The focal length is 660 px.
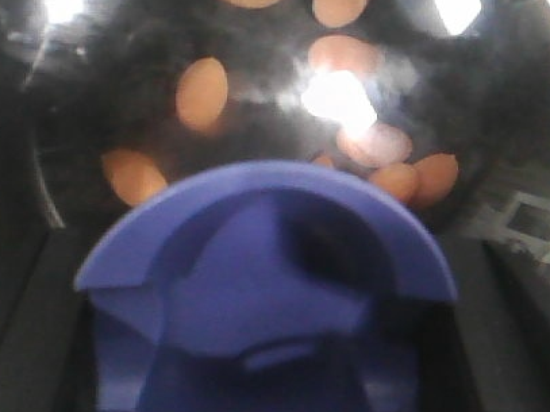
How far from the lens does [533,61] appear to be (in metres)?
0.14

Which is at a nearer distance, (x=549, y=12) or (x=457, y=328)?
(x=457, y=328)

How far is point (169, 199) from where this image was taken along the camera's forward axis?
70 mm

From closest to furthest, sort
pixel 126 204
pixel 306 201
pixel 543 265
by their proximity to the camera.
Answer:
1. pixel 306 201
2. pixel 543 265
3. pixel 126 204

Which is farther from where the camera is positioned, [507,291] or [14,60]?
[14,60]

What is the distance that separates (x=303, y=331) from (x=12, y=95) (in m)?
0.09

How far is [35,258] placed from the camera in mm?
96

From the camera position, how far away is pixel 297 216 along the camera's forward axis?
0.260 feet

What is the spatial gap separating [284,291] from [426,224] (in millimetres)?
111

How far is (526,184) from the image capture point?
158 mm

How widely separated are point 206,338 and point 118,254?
20mm

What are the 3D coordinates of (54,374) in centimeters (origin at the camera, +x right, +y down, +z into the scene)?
(-2.6, 2.0, 8.1)

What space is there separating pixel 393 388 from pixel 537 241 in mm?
77

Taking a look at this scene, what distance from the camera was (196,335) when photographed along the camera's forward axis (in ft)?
0.32

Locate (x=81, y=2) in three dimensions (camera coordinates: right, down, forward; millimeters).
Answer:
(-43, -45, 144)

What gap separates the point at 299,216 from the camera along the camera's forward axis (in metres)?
0.08

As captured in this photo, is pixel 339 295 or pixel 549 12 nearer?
pixel 339 295

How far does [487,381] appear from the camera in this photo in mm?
83

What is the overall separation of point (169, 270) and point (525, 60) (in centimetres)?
9.2

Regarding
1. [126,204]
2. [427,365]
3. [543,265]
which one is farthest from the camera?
[126,204]

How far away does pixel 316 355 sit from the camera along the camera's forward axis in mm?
96

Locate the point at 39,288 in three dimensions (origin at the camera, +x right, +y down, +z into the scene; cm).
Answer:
(-3.2, 1.1, 9.2)
